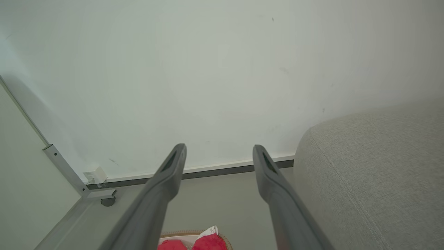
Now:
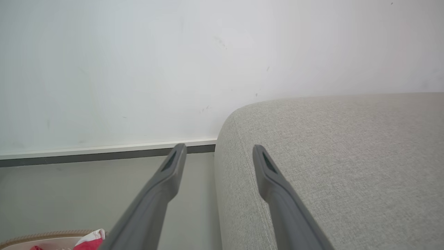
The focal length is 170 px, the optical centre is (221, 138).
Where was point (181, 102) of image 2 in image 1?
[253, 126]
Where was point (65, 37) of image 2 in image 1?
[170, 90]
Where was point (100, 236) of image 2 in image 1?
[215, 231]
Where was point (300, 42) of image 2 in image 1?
[363, 56]
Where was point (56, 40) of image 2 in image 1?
[164, 93]
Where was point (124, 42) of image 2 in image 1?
[210, 87]
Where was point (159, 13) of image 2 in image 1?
[235, 61]
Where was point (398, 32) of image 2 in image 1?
out of view
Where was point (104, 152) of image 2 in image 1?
[193, 172]
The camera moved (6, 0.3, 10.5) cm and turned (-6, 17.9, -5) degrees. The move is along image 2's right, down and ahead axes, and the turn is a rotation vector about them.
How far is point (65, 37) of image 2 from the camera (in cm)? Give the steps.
Same point in image 1: (170, 90)
Lens distortion: too large to triangulate
Depth ~ 44.2 cm
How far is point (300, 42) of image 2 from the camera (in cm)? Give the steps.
Same point in image 1: (363, 56)
Lens distortion: too large to triangulate
Depth ~ 51.8 cm
